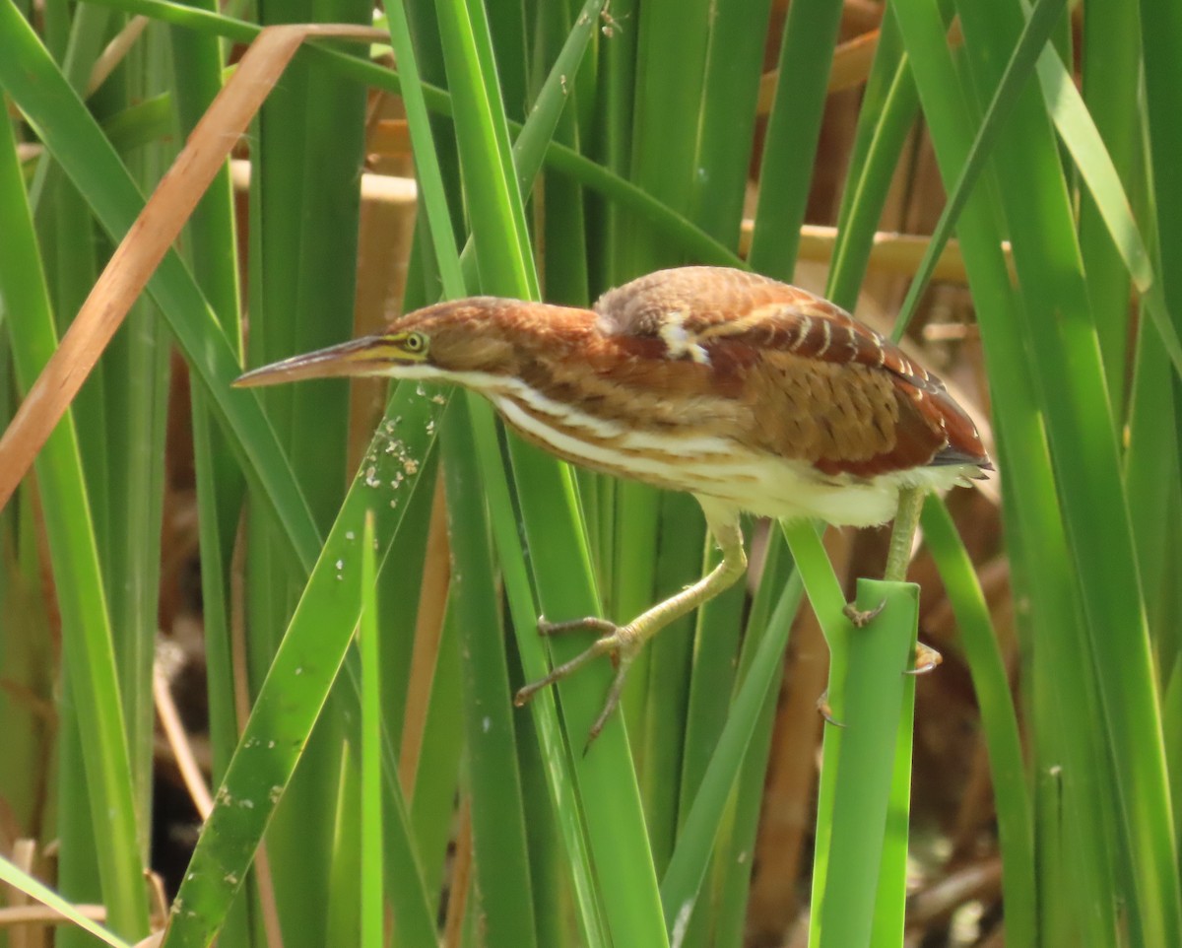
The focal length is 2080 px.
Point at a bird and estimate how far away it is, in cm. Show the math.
Pixel: (690, 408)
Opposite edges: (247, 372), (986, 455)
Size in pixels = √((986 − 247)² + (455 − 372)²) = 744 px
Real size ≈ 21.5 cm
Depth = focal length × real size ÷ size in pixels = 2080 × 21.5 ÷ 744 = 60.1 cm
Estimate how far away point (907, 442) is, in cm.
64.8
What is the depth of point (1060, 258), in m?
0.564
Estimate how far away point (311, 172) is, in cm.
60.5
